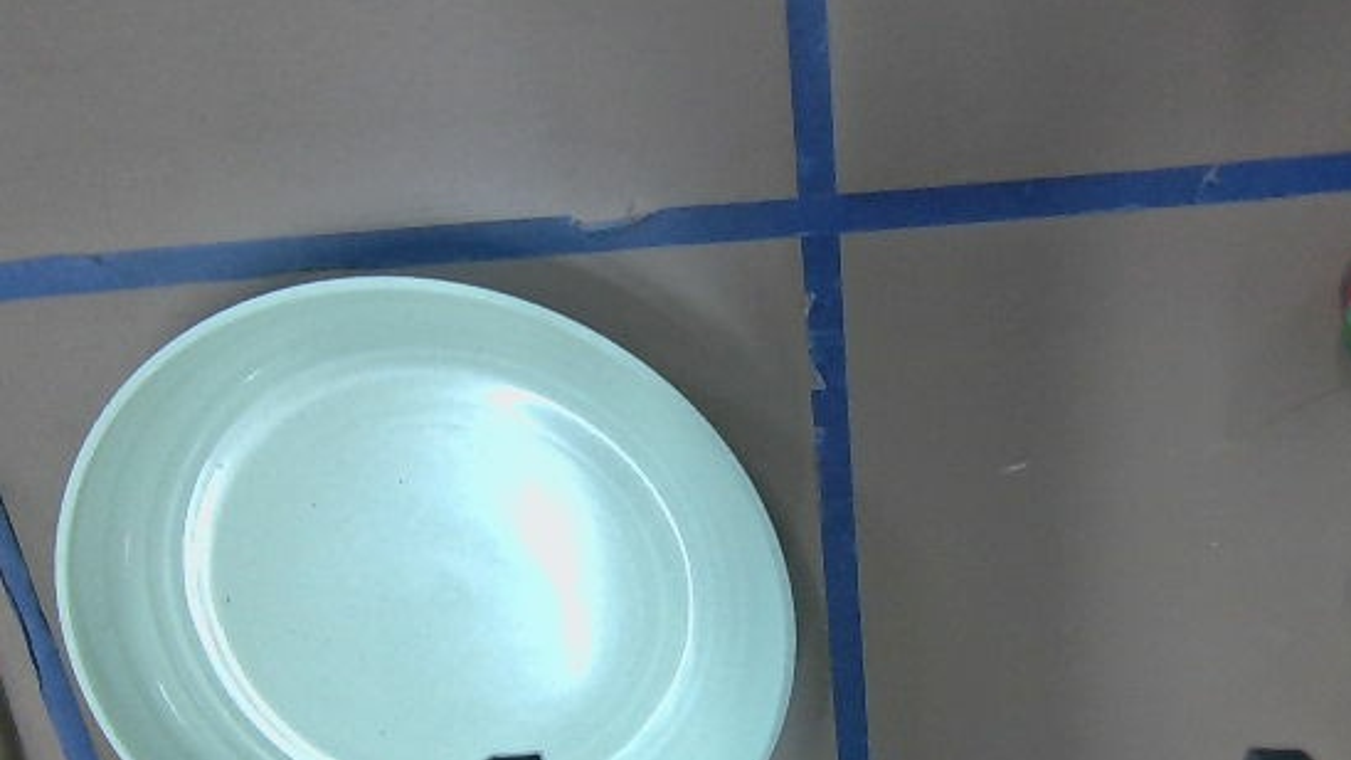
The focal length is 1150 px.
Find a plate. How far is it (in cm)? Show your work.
Position in the image: (398, 529)
Edge pixels: (58, 567), (793, 619)
Apparent span = sqrt((793 - 58)^2 + (619 - 567)^2) = 737 px
Real span ≈ 19.4 cm
Depth = focal length * real span / apparent span = 1150 * 19.4 / 737 = 30.3 cm
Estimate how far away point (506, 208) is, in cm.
29.2
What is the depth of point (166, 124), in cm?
28.4
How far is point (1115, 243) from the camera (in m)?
0.297
